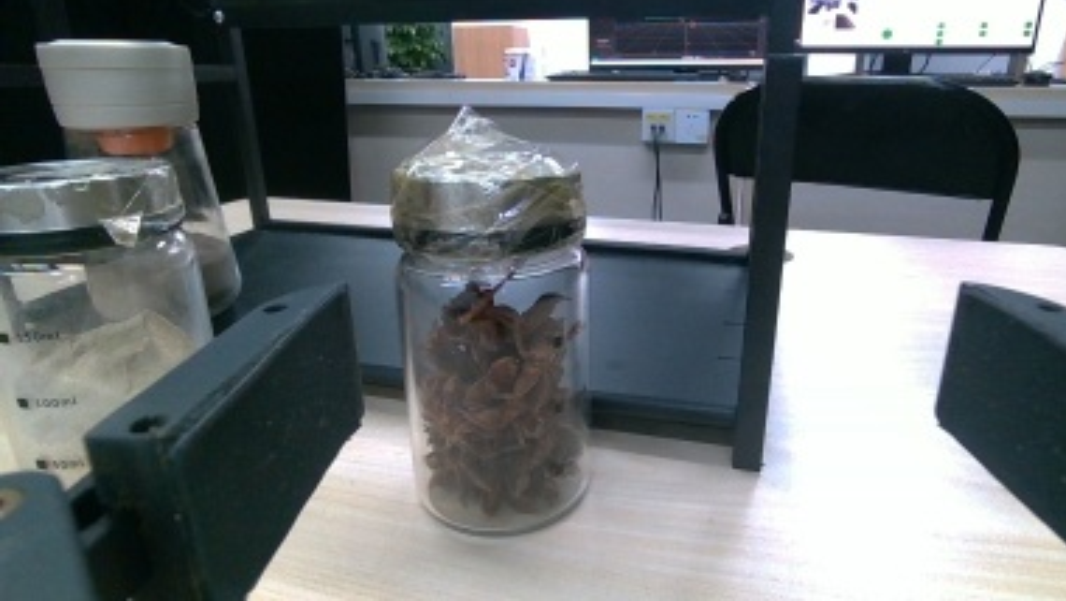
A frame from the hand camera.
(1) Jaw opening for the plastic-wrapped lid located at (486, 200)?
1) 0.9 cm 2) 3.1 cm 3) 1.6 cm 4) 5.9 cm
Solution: 4
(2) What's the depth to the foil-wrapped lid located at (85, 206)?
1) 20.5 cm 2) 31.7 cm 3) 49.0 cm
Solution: 1
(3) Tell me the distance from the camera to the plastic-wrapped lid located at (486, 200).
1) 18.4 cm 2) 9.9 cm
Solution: 1
